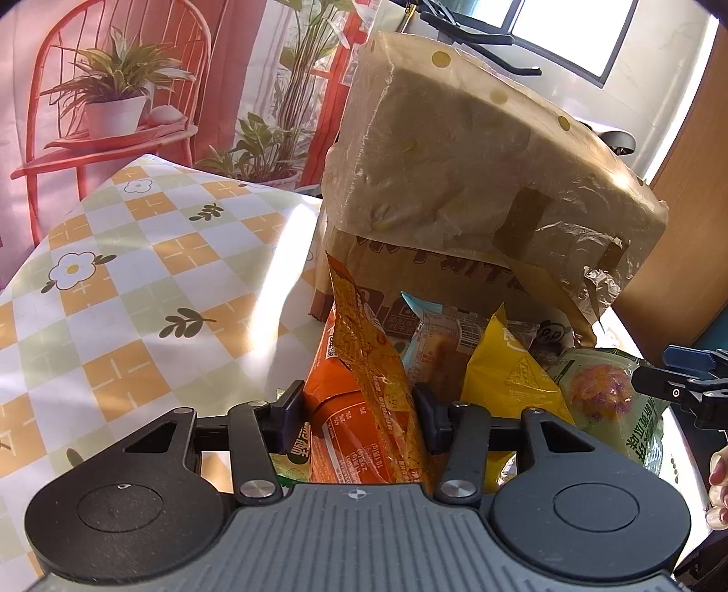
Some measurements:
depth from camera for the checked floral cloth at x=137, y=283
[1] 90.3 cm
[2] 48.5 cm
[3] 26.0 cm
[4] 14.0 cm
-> [3]
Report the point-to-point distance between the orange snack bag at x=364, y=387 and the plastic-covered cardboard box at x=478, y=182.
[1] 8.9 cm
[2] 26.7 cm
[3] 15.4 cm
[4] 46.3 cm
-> [3]
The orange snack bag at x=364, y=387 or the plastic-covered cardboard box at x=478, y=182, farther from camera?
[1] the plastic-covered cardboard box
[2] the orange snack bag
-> [1]
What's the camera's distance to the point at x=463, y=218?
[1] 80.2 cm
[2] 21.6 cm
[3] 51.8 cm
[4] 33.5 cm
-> [2]
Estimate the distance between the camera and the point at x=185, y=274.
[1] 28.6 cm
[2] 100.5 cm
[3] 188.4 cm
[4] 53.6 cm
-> [1]
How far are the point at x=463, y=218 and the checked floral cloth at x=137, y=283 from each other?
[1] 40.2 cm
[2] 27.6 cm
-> [2]
